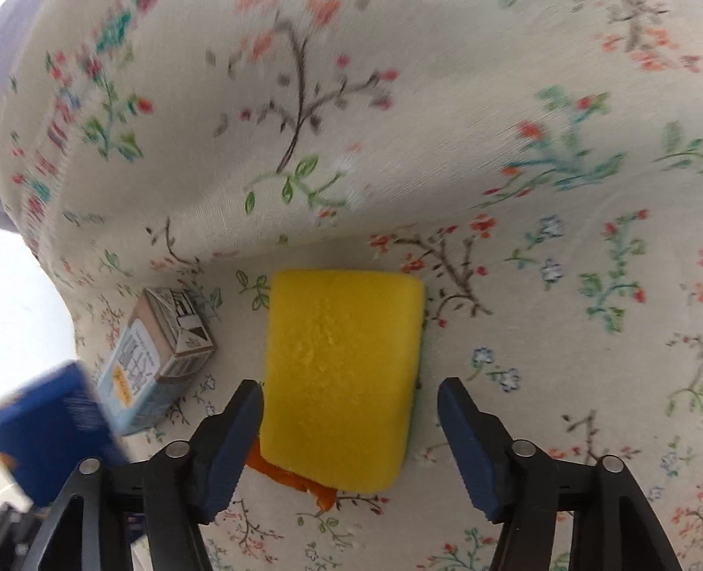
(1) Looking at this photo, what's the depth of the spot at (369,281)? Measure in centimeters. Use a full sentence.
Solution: The camera sees the spot at (369,281) at a depth of 11.1cm.
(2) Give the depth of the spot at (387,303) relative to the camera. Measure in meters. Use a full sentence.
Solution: From where the picture was taken, the spot at (387,303) is about 0.109m away.
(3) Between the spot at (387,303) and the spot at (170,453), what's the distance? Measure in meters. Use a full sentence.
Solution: Taking depth into account, the spot at (387,303) and the spot at (170,453) are 0.097m apart.
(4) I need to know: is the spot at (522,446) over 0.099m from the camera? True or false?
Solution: False
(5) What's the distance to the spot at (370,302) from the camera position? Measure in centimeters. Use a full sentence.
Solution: The camera is separated from the spot at (370,302) by 11.1cm.
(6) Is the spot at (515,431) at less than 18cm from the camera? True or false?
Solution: True
